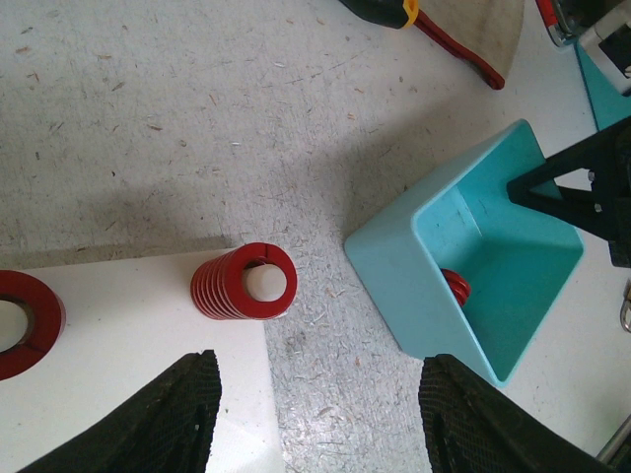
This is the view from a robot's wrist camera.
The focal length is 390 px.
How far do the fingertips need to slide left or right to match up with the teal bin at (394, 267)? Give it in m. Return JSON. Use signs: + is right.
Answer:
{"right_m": 0.039}
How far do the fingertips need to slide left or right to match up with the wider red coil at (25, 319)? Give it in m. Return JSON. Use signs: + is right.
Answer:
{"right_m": -0.082}
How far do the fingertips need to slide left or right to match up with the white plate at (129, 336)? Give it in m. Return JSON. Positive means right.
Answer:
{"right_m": -0.084}
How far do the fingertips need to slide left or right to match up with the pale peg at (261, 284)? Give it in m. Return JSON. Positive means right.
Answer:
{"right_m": -0.023}
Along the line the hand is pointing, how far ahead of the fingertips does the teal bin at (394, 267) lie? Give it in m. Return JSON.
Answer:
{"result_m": 0.117}
